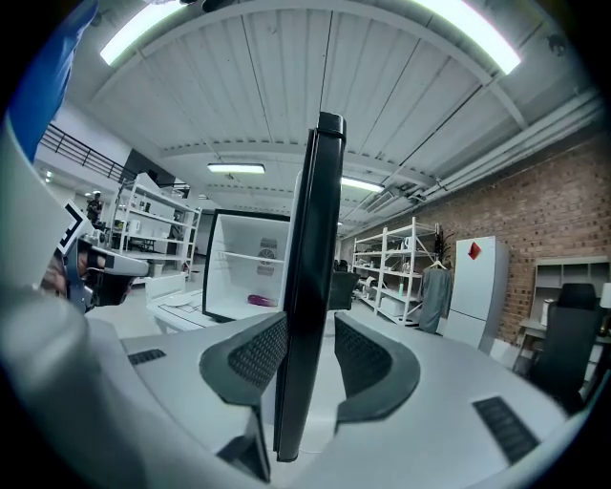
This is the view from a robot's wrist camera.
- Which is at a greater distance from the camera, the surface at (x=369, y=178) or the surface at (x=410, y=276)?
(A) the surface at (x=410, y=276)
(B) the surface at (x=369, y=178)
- (B)
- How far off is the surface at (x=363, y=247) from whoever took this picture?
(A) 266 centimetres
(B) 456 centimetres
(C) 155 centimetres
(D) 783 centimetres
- (B)
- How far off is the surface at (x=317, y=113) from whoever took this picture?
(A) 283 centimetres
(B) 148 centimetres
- (B)
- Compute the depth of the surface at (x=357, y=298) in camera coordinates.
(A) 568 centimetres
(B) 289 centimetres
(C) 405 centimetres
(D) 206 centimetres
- (C)
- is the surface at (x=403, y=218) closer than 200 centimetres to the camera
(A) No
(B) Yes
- (A)
